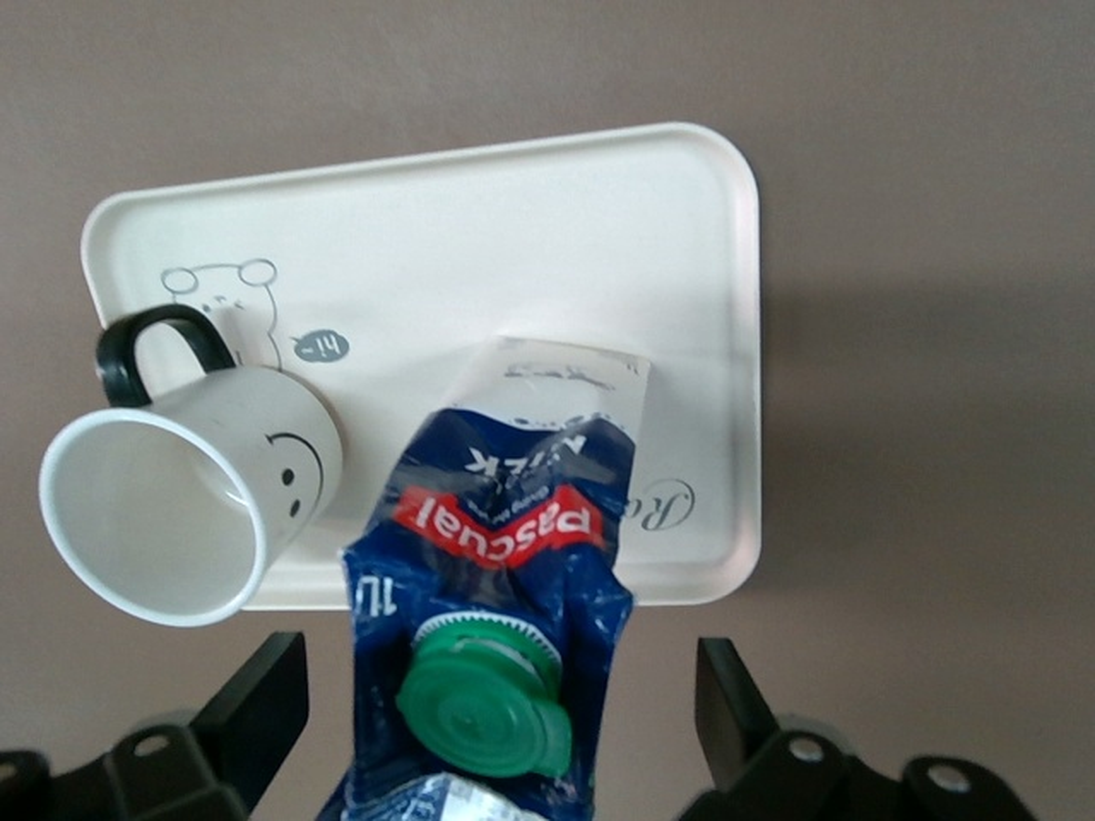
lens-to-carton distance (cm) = 14.9
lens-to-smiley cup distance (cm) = 32.6
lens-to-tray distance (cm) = 28.6
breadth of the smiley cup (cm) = 8.7
